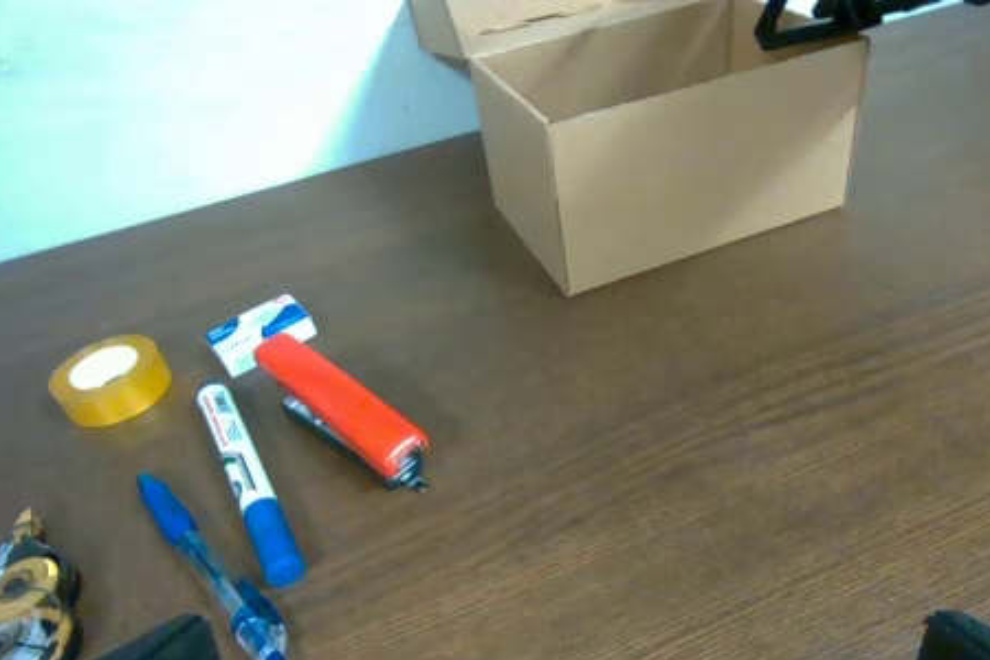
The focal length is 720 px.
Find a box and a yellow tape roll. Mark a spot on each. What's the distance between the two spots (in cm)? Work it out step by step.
Box: pixel (672, 133), depth ≈ 37.2 cm
Yellow tape roll: pixel (108, 383), depth ≈ 36.6 cm
Gap in the image plane ≈ 32.0 cm
Depth gap = 37.2 - 36.6 = 0.6 cm
Straight-line distance = √(gap in the image plane² + depth gap²) = √(32.0² + 0.6²) = 32.0 cm
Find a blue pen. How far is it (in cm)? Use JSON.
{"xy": [256, 623], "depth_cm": 26.2}
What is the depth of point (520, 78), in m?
0.449
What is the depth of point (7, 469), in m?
0.354
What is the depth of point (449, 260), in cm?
45.7
